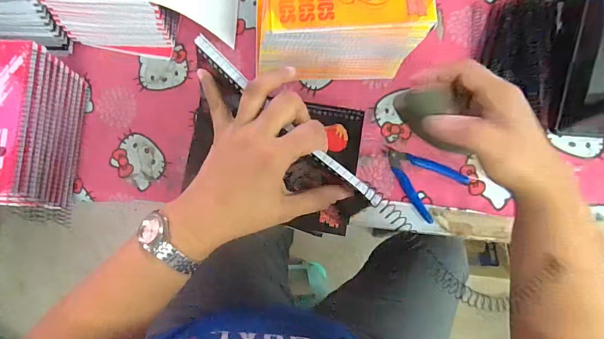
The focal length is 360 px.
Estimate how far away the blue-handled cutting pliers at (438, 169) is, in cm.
52.6
